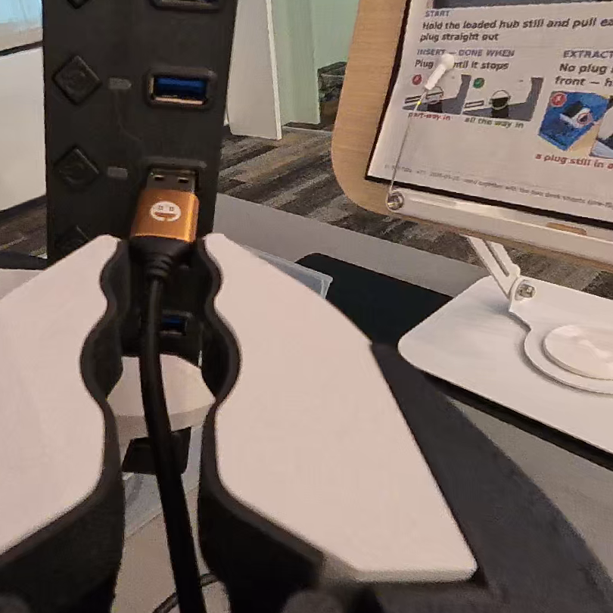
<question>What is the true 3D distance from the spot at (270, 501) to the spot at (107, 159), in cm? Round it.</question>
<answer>About 10 cm</answer>
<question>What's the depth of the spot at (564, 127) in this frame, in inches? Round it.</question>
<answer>About 15 in</answer>
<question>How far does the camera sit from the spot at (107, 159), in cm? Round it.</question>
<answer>About 14 cm</answer>
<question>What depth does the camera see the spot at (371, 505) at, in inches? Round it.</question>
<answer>About 3 in</answer>
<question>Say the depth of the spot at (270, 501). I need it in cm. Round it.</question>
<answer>About 7 cm</answer>
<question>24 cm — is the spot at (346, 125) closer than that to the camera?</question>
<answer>No</answer>
